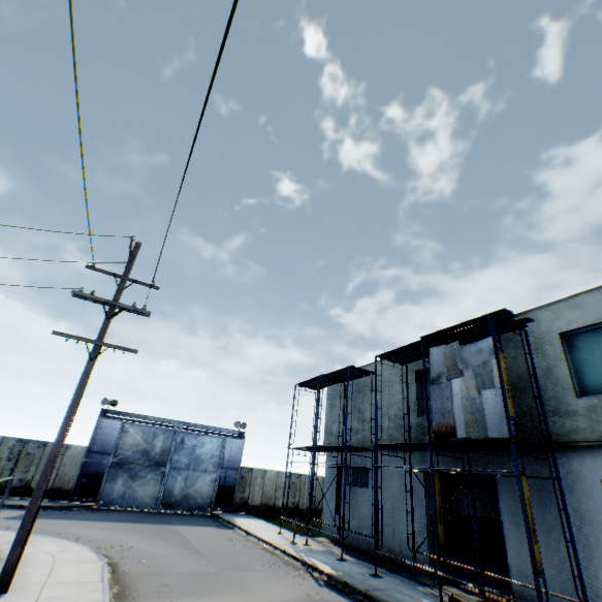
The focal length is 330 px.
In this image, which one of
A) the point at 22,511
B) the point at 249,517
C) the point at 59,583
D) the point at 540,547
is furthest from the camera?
the point at 249,517

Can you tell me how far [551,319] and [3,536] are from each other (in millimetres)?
21866

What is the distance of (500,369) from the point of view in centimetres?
1088

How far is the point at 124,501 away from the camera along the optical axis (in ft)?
75.5

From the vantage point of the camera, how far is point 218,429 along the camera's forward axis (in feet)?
92.6

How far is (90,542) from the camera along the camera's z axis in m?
13.1

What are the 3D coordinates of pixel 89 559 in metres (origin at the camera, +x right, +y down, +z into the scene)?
(-6.84, 8.37, 10.34)

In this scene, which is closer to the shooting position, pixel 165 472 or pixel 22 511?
pixel 22 511

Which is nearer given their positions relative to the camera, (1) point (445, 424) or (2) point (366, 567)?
(1) point (445, 424)

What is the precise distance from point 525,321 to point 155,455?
84.7 feet

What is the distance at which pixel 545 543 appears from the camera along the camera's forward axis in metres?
10.7

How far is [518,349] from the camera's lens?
13.3 metres

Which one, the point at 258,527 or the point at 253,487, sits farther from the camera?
the point at 253,487

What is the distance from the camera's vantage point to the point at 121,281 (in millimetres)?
11095

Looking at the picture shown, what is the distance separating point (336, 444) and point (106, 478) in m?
16.6

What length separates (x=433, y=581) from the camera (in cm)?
1260

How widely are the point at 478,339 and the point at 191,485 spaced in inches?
927

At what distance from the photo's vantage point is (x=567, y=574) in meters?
9.98

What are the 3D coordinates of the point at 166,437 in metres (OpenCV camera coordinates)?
(-10.70, 10.94, 25.83)

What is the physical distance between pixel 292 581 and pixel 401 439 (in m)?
8.39

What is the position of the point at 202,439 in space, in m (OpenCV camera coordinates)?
(-8.18, 11.61, 27.06)

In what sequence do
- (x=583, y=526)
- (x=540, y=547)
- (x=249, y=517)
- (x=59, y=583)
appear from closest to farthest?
(x=59, y=583) → (x=583, y=526) → (x=540, y=547) → (x=249, y=517)

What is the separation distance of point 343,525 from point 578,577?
28.4ft
